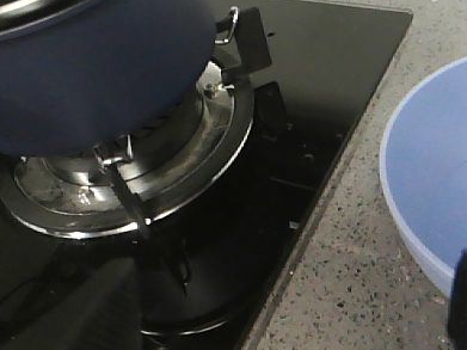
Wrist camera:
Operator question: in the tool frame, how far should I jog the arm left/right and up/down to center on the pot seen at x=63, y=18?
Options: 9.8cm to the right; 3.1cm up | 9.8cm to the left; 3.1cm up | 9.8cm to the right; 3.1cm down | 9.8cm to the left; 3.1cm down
9.8cm to the left; 3.1cm up
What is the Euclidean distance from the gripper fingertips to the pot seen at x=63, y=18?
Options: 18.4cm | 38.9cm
18.4cm
